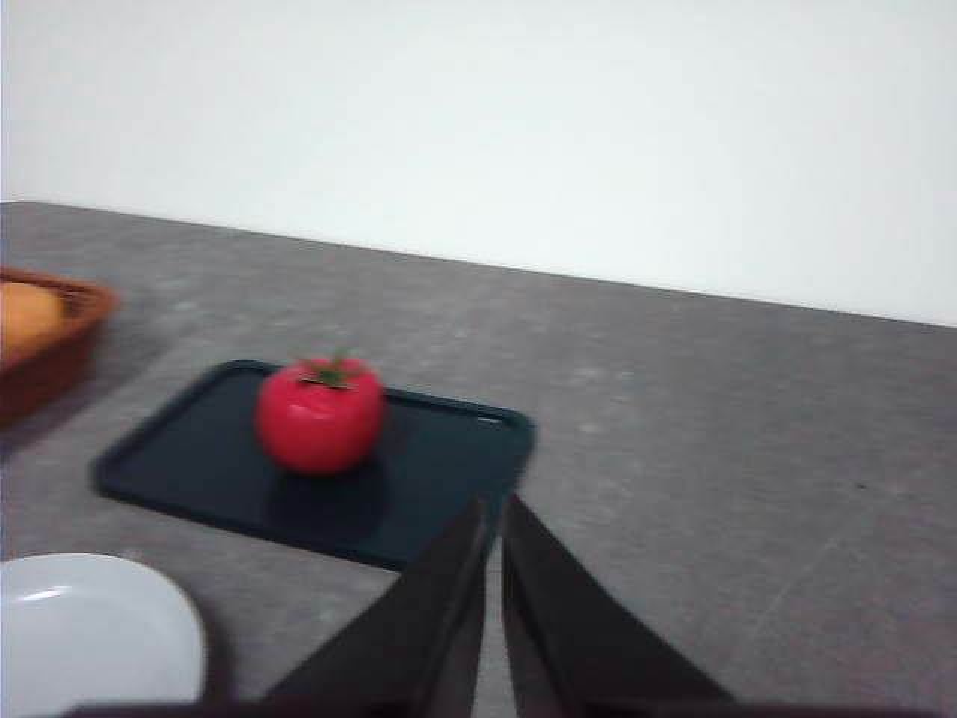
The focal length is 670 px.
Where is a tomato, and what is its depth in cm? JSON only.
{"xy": [320, 407], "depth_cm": 40.6}
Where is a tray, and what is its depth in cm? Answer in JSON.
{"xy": [195, 462], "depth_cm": 45.0}
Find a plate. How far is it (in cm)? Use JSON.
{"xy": [100, 628], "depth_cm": 33.6}
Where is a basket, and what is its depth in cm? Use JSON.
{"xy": [48, 365], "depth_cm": 48.8}
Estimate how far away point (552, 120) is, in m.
0.678
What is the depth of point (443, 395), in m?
0.533
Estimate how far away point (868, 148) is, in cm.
61.6
